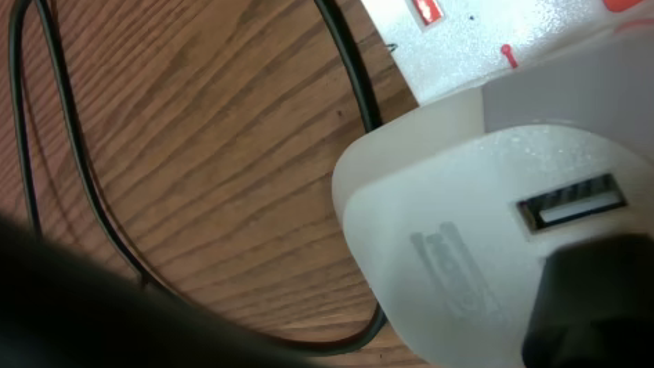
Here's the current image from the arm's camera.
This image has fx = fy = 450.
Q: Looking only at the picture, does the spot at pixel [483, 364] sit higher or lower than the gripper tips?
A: lower
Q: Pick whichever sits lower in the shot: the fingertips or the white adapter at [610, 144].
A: the fingertips
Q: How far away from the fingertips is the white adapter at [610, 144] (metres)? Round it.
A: 0.06
